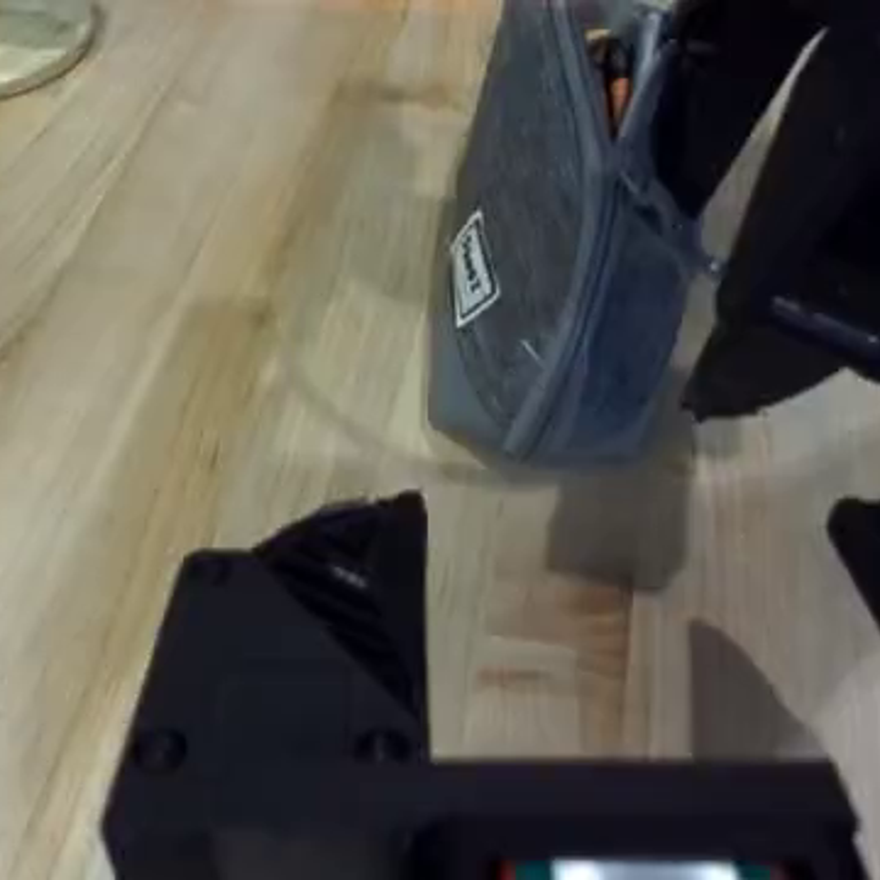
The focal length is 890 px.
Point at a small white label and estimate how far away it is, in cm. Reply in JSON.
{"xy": [473, 277], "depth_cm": 29.9}
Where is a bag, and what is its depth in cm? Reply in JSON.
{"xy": [575, 257], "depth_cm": 25.5}
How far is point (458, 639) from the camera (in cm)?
27.7
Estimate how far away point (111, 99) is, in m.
0.392
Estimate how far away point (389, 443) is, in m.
0.311
